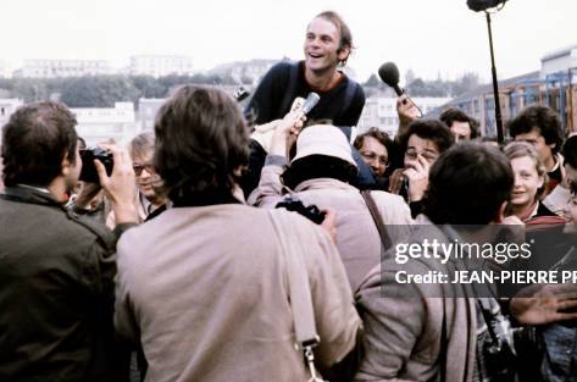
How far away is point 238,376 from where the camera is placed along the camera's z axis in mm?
1939

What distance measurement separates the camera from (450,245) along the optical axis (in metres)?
2.25

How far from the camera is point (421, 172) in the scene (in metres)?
3.44

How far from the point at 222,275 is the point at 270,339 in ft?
0.72

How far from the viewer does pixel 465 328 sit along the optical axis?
2.15 m

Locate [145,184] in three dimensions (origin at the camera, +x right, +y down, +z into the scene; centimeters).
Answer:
(-83, -4, 418)

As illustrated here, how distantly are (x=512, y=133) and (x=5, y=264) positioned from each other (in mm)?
3425

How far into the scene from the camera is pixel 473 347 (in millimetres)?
2168

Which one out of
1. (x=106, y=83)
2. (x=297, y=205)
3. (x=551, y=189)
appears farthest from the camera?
(x=106, y=83)

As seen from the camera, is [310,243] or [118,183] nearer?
[310,243]

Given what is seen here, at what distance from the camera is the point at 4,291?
7.82 ft

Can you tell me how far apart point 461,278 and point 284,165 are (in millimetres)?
1112

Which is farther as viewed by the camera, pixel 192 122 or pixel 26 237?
pixel 26 237

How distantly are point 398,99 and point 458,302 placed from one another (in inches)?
118

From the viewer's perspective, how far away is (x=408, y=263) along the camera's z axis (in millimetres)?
2184

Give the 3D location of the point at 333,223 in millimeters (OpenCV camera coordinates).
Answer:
(154, 112, 2430)

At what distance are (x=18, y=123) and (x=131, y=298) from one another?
873mm

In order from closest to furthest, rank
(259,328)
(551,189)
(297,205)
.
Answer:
(259,328)
(297,205)
(551,189)

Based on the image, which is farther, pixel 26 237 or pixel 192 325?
pixel 26 237

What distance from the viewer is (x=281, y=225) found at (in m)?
2.00

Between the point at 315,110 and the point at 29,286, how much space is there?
240 cm

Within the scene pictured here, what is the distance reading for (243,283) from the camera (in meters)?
1.92

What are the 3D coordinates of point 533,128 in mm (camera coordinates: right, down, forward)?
(1568, -398, 4496)
